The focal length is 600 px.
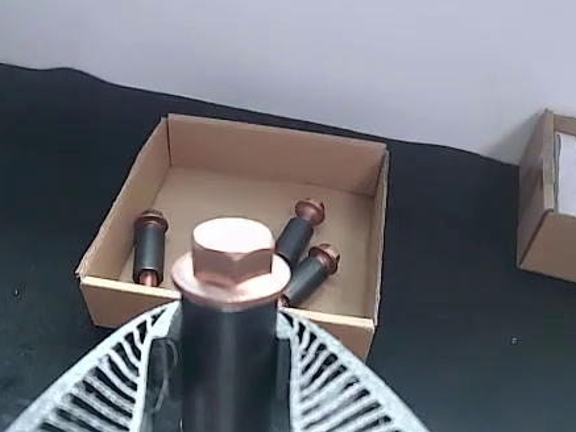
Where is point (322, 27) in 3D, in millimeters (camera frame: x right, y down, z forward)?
(25, -138, 441)

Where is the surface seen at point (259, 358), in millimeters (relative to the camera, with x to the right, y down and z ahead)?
(-6, 28, 118)

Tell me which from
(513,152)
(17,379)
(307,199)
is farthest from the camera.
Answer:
(513,152)

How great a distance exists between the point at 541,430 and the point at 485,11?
0.263 m

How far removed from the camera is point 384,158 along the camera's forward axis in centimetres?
40.3

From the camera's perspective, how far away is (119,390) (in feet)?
0.329

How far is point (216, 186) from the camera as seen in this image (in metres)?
0.427

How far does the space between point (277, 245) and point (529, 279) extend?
0.159 m

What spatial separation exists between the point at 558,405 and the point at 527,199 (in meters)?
0.141

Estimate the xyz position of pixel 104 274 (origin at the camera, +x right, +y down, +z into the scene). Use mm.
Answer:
(-103, 33, 330)

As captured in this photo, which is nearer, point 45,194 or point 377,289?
point 377,289

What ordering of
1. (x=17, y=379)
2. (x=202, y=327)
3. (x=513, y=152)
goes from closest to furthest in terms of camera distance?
(x=202, y=327), (x=17, y=379), (x=513, y=152)

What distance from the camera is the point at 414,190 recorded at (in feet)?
1.455

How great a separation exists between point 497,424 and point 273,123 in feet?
0.923

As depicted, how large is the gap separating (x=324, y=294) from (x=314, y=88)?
0.187 meters

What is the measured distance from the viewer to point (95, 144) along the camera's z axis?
0.454 meters

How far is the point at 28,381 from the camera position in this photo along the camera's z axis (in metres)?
0.306

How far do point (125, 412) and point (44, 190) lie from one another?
0.351m

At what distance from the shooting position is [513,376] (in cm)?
33.2

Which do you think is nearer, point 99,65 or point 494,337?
point 494,337

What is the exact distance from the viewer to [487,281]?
0.382 metres

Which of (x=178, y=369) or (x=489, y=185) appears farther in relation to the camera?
(x=489, y=185)

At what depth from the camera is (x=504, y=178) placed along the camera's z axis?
0.460 meters
